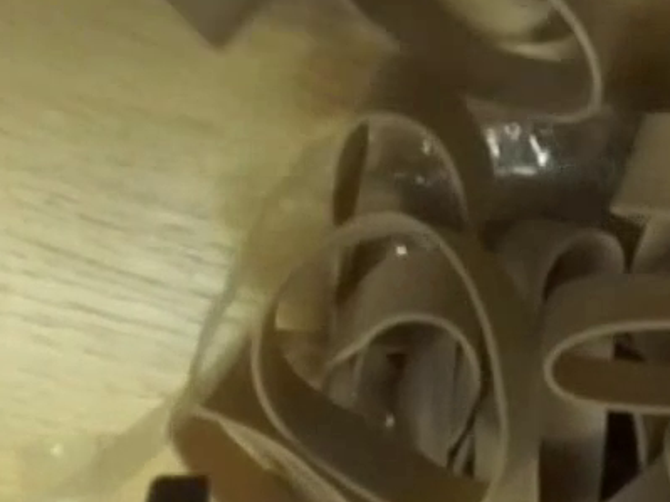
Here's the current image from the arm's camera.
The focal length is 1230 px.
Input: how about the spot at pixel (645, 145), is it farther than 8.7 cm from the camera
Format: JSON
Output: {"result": true}
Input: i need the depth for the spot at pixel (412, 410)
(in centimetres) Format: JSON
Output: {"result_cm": 18.6}
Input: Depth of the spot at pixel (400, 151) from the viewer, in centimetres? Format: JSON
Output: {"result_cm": 19.3}
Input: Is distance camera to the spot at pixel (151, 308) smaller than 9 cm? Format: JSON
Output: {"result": false}
